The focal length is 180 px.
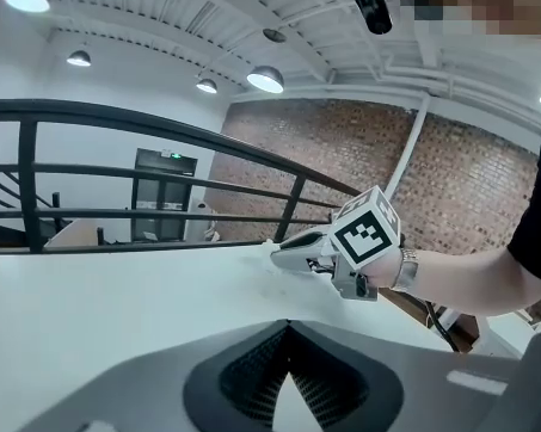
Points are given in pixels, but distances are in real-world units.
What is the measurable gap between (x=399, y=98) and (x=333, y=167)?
1.484 meters

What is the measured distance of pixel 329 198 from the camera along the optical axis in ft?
9.713

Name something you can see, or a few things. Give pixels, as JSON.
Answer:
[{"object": "railing", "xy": [86, 123]}]

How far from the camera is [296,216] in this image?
3441 mm

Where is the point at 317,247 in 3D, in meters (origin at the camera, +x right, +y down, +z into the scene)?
(0.065, 0.044, 0.245)

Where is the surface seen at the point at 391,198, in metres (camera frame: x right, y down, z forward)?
(1.636, -0.271, 2.165)

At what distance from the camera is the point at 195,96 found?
4.942 meters

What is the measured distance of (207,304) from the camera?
213mm

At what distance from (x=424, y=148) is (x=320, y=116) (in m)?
1.921

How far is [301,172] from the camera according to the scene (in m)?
1.247

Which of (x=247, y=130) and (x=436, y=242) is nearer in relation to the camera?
(x=436, y=242)

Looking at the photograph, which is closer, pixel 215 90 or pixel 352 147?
pixel 352 147

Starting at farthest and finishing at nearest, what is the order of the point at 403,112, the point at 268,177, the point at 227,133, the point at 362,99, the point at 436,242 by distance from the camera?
the point at 227,133, the point at 268,177, the point at 362,99, the point at 403,112, the point at 436,242

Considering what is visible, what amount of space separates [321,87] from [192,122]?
411.9 centimetres

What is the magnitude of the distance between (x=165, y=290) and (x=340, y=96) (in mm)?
3649

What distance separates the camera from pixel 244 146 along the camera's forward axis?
91.4cm

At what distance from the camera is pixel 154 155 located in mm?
5034

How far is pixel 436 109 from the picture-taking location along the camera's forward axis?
165.5 cm
